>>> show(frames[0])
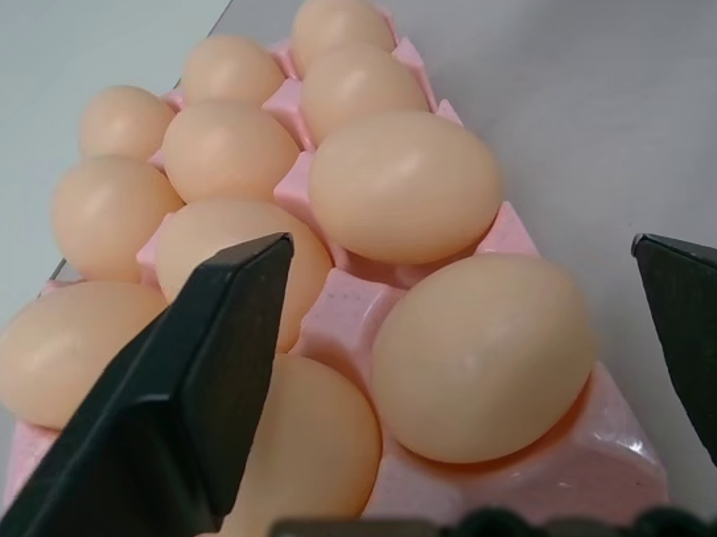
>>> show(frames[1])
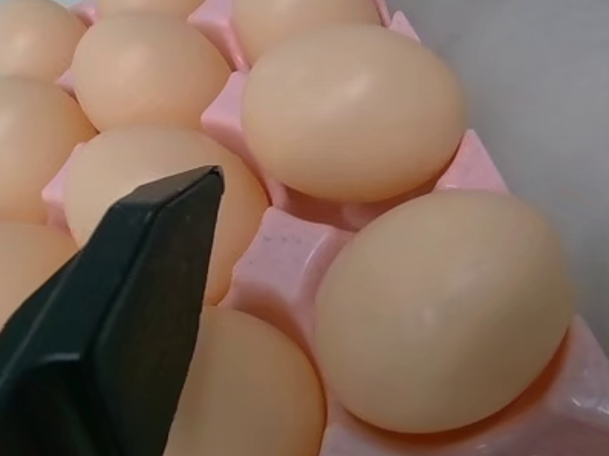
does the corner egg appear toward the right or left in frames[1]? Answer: right
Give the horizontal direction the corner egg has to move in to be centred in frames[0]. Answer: left
